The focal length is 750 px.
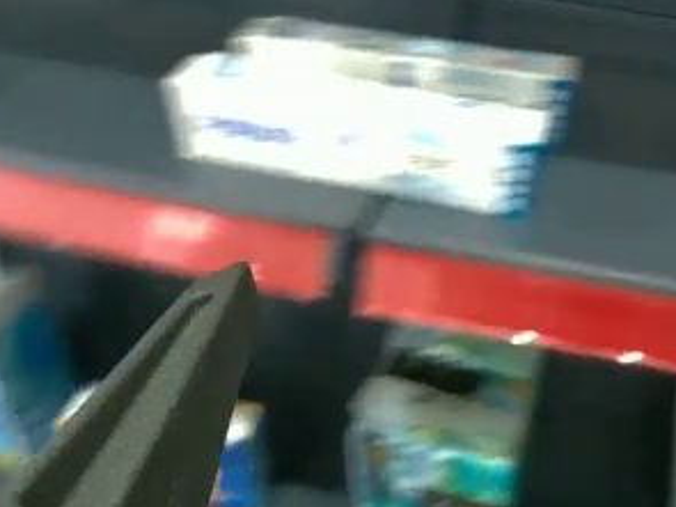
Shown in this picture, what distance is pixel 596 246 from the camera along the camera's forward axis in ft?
1.398

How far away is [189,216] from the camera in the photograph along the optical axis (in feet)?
1.555

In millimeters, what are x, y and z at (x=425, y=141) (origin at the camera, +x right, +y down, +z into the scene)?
(52, -65, 448)

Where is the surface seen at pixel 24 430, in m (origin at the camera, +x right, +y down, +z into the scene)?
(-0.298, 0.174, 0.790)

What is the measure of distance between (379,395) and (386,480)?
0.258 ft

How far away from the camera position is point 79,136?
1.751 ft

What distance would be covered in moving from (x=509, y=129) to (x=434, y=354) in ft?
0.894

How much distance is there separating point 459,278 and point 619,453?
1.596ft

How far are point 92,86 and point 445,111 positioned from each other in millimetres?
279

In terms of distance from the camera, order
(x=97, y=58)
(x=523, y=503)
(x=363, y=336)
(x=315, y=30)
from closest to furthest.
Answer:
(x=315, y=30) < (x=97, y=58) < (x=523, y=503) < (x=363, y=336)

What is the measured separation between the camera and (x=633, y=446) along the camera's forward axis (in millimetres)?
796

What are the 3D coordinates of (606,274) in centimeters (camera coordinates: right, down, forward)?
(15.0, 1.1, 40.4)

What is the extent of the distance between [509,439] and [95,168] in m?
0.349

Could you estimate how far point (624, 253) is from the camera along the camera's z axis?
41.8 cm

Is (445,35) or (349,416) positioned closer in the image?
(445,35)

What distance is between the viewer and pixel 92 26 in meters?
0.692

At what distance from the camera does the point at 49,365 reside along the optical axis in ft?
2.677

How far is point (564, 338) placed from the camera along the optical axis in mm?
412

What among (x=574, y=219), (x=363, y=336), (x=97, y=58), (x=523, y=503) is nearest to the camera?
(x=574, y=219)

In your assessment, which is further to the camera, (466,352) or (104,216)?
(466,352)

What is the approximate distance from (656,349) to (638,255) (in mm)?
57

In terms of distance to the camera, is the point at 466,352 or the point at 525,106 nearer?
the point at 525,106

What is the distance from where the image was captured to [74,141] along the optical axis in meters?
0.528
